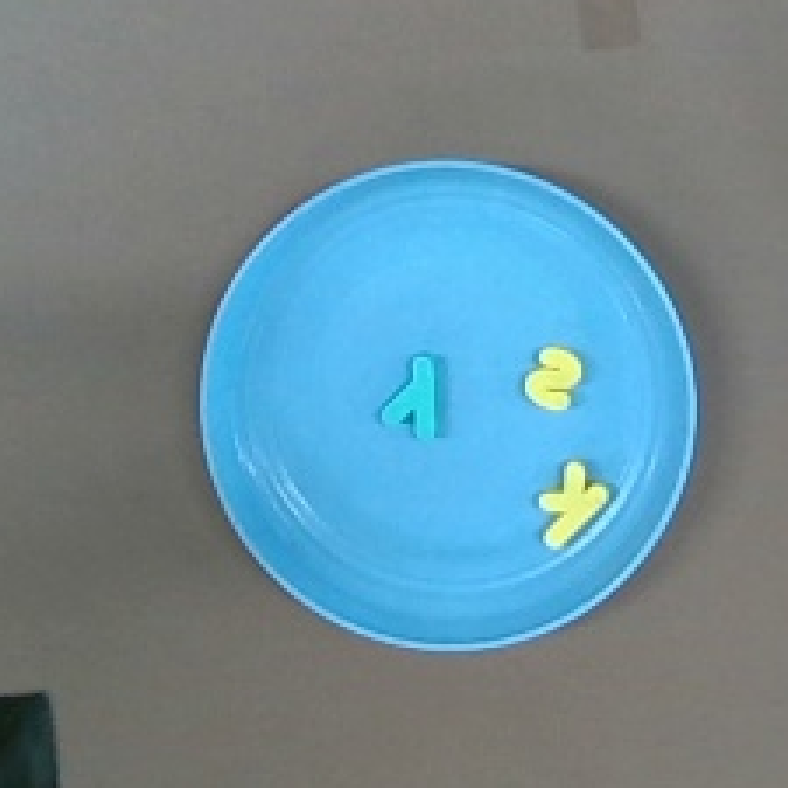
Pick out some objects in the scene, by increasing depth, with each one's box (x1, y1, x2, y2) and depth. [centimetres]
- yellow letter: [525, 347, 585, 413], 55.0 cm
- yellow letter: [539, 462, 613, 550], 55.4 cm
- blue plate: [200, 161, 697, 651], 55.8 cm

